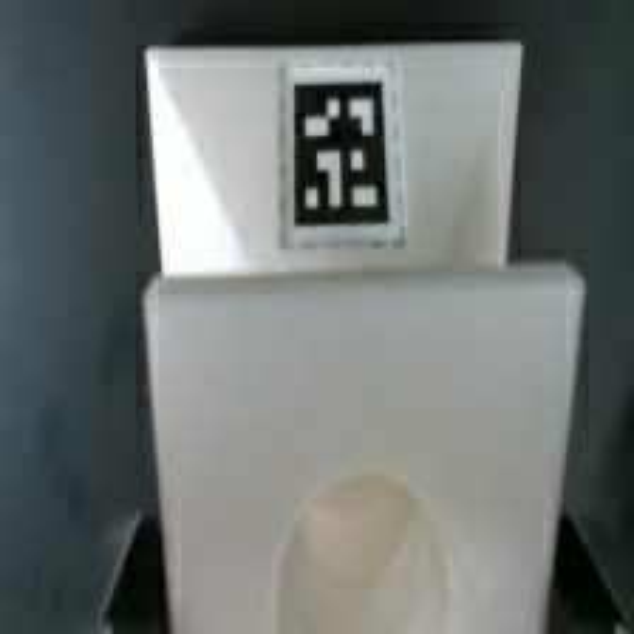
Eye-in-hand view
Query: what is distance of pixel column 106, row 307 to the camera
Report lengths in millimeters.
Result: 123 mm
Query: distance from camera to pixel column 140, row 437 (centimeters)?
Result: 13.0 cm
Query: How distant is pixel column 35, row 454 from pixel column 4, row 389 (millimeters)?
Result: 13 mm
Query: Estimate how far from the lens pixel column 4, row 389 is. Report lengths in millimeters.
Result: 126 mm
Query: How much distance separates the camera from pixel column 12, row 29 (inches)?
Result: 4.3 in
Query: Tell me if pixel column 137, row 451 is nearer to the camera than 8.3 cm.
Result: no
